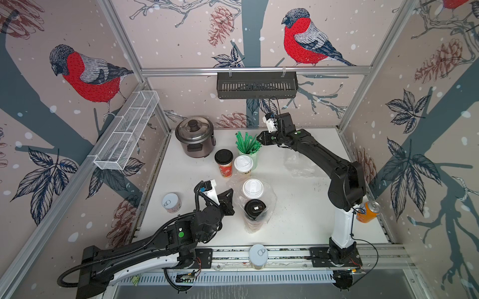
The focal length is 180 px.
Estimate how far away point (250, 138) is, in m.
0.957
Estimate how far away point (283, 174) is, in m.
0.992
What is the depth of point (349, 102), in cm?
112.4
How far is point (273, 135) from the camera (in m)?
0.804
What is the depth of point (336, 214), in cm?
60.0
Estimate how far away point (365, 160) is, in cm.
101.8
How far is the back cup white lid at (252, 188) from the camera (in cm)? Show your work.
Opposite edges: (252, 178), (252, 198)
Physical span ≈ 8.3 cm
Span in pixels = 198 - 178 = 20 px
Depth = focal length · physical span / span in pixels = 180 · 8.3 / 20 = 74.7 cm
